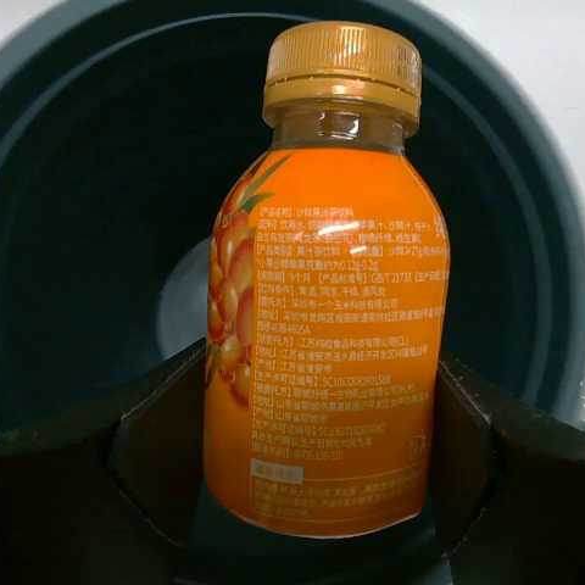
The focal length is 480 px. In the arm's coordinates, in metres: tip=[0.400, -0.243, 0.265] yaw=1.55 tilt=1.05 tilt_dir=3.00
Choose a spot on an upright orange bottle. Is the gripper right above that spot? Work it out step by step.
Upright orange bottle: pixel (332, 317)
Going straight down, the gripper lands at: (317, 350)
Error right in the picture ≈ -0.006 m, ignoring height (the point only appears right of the landing spot because of the viewpoint)
Error up in the picture ≈ 0.004 m
Picture right, in the arm's axes = (cos(yaw), sin(yaw)) = (cos(1.55), sin(1.55)) = (0.021, 1.000)
Picture up, in the arm's axes = (-sin(yaw), cos(yaw)) = (-1.000, 0.021)
Move = error right × picture right + error up × picture up = -0.006 × (0.021, 1.000) + 0.004 × (-1.000, 0.021) = (-0.004, -0.006) m
New position = tip + move = (0.400, -0.243) + (-0.004, -0.006) = (0.396, -0.249) m
Distance to move = √((-0.004)² + (-0.006)²) = 0.007 m
Lined up (within 0.02 m)? 0.007 < 0.02, so yes
